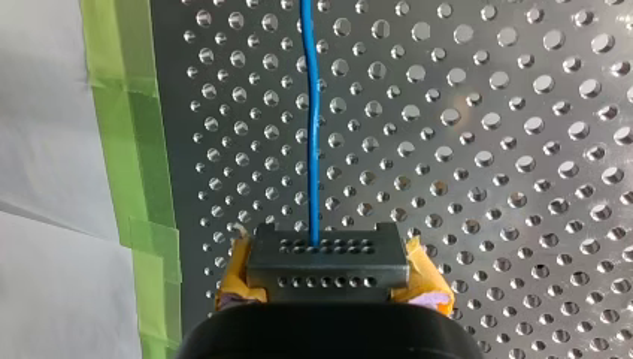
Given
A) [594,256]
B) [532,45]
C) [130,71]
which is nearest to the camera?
[532,45]

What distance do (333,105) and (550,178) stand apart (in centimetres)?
11.9

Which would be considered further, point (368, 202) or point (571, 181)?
point (368, 202)

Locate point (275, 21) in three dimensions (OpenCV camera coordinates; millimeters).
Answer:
(-23, -91, 241)

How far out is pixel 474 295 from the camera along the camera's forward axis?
26.8 centimetres

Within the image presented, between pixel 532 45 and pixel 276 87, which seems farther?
pixel 276 87

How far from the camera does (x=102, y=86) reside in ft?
0.953

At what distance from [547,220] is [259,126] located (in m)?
0.168

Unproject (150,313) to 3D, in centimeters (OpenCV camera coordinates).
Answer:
(-13.6, 9.7, 36.3)

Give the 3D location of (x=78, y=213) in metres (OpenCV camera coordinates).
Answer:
(-0.183, 0.016, 0.344)

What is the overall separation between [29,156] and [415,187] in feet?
0.934

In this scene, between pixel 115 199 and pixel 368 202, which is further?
pixel 115 199

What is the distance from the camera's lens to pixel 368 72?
0.236 m

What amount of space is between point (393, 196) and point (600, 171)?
10.3 cm

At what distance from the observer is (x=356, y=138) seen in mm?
253

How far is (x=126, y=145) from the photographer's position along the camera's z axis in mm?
304

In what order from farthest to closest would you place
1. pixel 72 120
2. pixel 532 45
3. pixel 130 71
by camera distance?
pixel 72 120
pixel 130 71
pixel 532 45

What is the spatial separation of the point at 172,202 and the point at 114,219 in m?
0.057

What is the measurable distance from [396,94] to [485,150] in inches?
2.15

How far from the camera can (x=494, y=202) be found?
0.797ft

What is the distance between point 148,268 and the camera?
0.344 meters

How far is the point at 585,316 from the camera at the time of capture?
0.828ft

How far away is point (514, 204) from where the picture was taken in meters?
0.242
